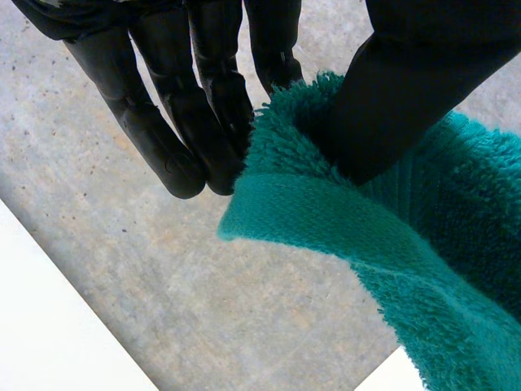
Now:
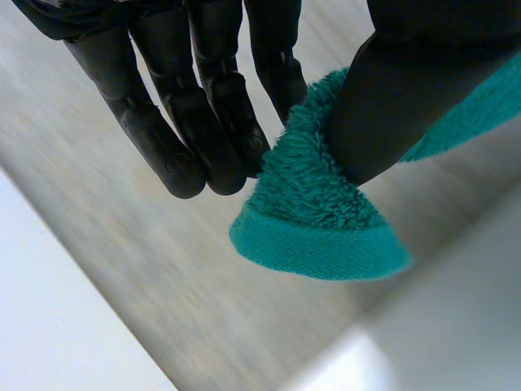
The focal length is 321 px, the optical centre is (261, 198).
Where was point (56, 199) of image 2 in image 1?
[77, 254]
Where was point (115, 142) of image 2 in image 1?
[133, 197]
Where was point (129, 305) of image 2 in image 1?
[149, 354]
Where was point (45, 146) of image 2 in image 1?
[65, 203]
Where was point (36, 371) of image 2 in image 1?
out of view
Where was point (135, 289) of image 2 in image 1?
[155, 339]
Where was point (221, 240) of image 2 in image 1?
[237, 288]
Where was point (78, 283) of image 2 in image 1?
[100, 335]
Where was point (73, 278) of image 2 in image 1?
[95, 331]
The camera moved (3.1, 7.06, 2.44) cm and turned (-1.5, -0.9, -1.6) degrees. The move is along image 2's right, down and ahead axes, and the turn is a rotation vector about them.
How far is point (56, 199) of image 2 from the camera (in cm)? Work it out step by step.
Same point in image 1: (77, 254)
Lens distortion: small
Without the rotation = (77, 254) rotated by (1.5, 0.9, 1.6) degrees = (83, 240)
Parallax in y = 240 − 199 = 41 px
Pixels from centre = 240 − 198 = 42 px
Depth = (focal length × move down − pixels from centre × move ahead) ÷ parallax = (321 × 7.06 − 42 × 2.44) ÷ 41 = (2266.26 − 102.48) ÷ 41 = 2163.78 ÷ 41 = 52.8 cm
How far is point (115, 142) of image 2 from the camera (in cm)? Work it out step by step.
Same point in image 1: (133, 197)
Lens distortion: small
Without the rotation = (133, 197) rotated by (1.5, 0.9, 1.6) degrees = (139, 185)
Parallax in y = 185 − 142 = 43 px
Pixels from centre = 185 − 198 = -13 px
Depth = (focal length × move down − pixels from centre × move ahead) ÷ parallax = (321 × 7.06 − (-13) × 2.44) ÷ 43 = (2266.26 − (-31.72)) ÷ 43 = 2297.98 ÷ 43 = 53.4 cm
